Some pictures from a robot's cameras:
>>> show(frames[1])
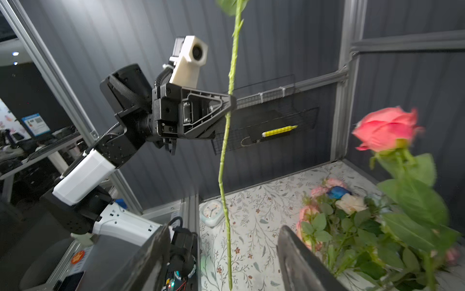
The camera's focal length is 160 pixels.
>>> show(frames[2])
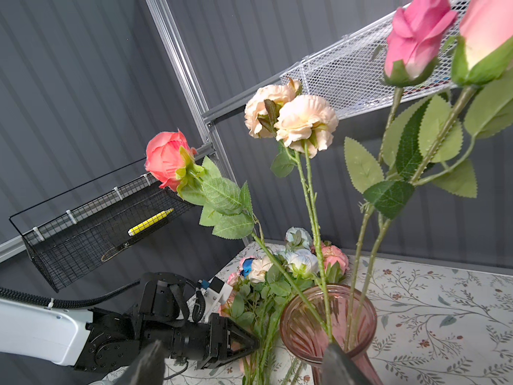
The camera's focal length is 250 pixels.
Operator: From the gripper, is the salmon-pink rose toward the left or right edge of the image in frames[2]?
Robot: Left
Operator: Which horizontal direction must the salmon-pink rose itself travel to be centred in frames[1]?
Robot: Left
